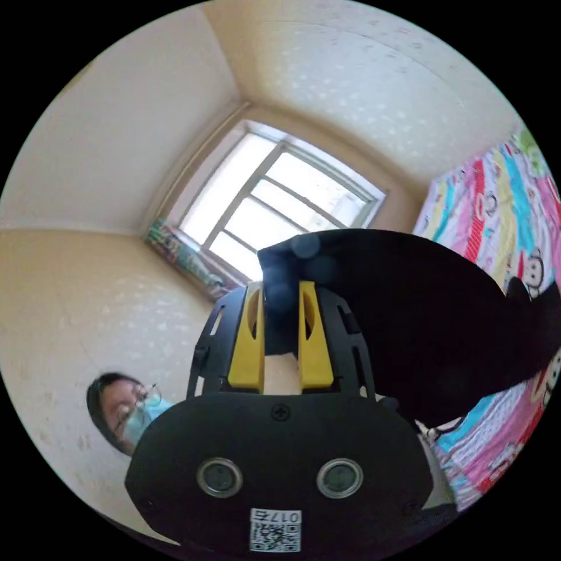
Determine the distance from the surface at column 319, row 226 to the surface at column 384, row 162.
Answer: 39.8 in
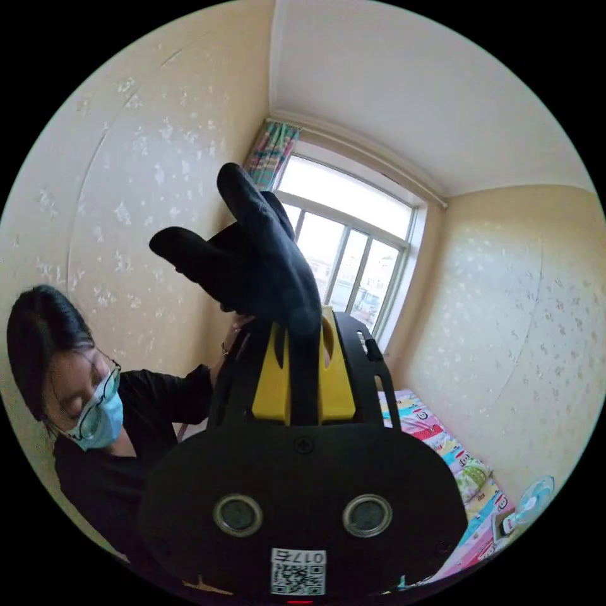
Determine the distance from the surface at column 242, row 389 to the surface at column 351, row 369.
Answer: 1.9 in
